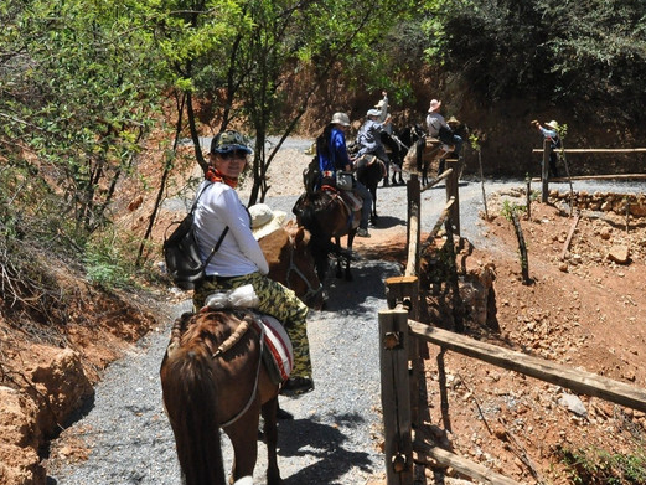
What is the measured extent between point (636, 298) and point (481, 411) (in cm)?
663

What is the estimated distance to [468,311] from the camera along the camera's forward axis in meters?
9.44

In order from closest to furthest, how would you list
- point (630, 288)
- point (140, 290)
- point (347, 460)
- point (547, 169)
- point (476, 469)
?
point (476, 469) < point (347, 460) < point (140, 290) < point (630, 288) < point (547, 169)

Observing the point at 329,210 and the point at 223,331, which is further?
the point at 329,210

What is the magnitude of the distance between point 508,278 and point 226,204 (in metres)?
7.66

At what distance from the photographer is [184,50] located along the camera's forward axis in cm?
801

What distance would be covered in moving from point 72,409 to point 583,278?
31.7ft

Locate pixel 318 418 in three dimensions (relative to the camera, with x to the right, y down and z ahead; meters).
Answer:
(-0.05, 1.61, 6.17)

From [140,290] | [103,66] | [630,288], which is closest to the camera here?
[103,66]

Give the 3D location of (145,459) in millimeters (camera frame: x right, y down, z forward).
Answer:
(-1435, 1753, 5427)

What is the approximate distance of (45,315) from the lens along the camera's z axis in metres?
6.65

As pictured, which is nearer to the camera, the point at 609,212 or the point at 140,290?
the point at 140,290

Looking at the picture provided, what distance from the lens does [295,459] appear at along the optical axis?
550cm

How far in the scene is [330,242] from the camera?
30.0 feet

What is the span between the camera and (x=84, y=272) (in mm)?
7869

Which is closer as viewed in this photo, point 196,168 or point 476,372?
point 476,372

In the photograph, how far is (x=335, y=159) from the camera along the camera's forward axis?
30.7 feet

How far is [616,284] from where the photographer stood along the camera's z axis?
12583 millimetres

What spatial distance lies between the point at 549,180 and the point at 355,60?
7014mm

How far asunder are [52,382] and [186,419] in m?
2.80

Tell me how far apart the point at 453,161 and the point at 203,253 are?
6789mm

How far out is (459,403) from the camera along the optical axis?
702 centimetres

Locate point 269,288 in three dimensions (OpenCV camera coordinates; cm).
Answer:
(-37, 32, 464)
